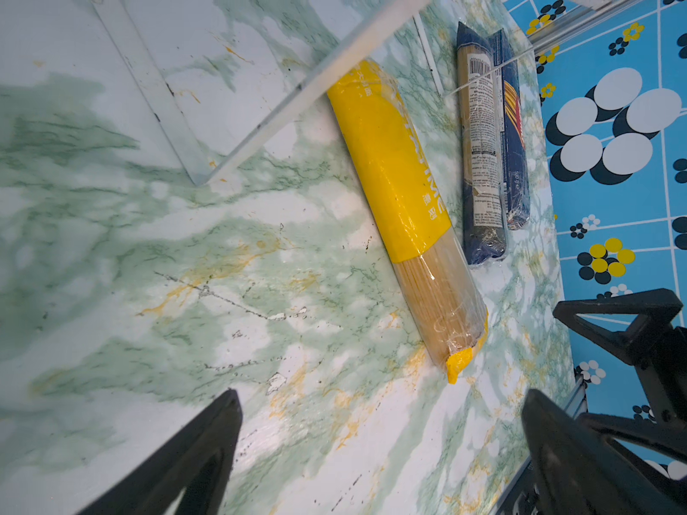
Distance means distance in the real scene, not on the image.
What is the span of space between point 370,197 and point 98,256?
16.1cm

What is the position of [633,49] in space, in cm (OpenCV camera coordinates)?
(58.0, -38.8, 48.0)

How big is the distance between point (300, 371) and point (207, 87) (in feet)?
0.553

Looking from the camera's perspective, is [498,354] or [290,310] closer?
[290,310]

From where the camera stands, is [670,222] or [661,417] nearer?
[661,417]

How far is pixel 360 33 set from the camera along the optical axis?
6.0 centimetres

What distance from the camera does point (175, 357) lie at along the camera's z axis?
0.156 metres

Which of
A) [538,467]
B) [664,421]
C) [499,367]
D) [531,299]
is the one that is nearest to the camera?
[538,467]

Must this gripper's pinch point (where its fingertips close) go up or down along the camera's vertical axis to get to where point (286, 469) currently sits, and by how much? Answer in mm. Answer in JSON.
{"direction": "down", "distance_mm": 73}

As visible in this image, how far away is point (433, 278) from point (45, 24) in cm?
25.3

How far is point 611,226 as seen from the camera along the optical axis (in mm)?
531

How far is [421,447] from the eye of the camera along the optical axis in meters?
0.259

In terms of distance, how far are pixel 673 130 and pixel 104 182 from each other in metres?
0.806

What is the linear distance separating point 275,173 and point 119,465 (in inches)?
5.99

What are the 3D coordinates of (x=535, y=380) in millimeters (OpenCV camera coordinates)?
(302, 179, 428)

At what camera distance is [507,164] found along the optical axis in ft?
1.149

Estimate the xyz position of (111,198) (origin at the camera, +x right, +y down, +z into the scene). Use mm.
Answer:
(-104, -26, 145)

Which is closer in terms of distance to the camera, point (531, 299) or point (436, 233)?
point (436, 233)

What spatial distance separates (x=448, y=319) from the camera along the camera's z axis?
0.816ft

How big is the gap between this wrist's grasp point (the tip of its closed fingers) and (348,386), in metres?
0.127

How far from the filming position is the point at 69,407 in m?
0.135

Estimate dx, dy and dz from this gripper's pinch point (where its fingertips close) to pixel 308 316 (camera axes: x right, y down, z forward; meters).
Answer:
(-0.034, -0.009, 0.104)

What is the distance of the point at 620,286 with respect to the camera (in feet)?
1.729

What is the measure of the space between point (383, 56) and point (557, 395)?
58.2cm

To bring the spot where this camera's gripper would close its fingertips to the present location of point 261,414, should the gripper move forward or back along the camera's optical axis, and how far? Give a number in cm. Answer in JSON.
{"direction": "forward", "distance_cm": 8.3}

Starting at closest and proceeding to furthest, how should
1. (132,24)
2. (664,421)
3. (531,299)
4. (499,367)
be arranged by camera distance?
(132,24) → (664,421) → (499,367) → (531,299)

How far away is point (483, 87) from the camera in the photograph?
1.072ft
